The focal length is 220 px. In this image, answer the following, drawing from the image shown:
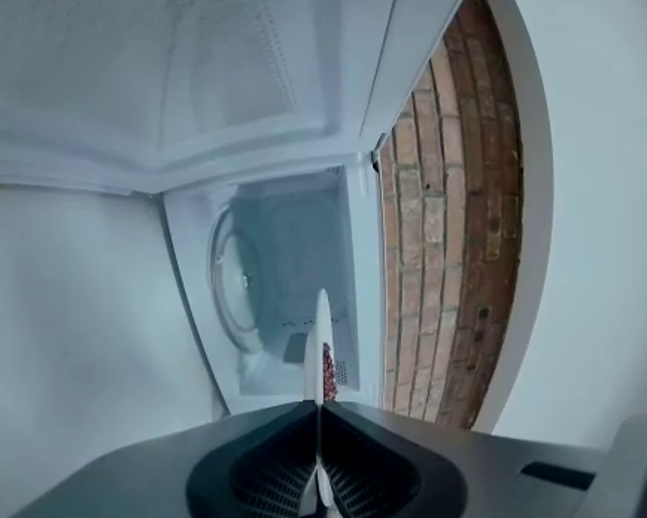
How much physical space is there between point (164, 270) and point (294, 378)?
23.3cm

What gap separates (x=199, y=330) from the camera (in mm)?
247

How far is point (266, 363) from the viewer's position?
1.114ft

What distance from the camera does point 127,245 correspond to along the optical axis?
0.176m

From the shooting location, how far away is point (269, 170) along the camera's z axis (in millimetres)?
218

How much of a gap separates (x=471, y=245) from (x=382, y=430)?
0.582 meters

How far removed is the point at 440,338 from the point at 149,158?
2.288 feet

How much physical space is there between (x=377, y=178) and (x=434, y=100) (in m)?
0.426

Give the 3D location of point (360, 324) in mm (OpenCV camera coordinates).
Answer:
(42, 75, 249)

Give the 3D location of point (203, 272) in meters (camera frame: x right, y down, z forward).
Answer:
(-0.138, 0.013, 0.240)

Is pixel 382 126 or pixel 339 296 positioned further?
pixel 339 296

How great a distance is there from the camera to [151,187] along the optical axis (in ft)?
0.603

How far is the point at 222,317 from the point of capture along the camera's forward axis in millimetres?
256

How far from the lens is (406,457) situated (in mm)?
49

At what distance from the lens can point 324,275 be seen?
0.485 meters

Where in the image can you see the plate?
[319,341]

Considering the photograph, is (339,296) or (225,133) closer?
(225,133)

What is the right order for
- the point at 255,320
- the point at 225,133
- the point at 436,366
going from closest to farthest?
the point at 225,133
the point at 255,320
the point at 436,366
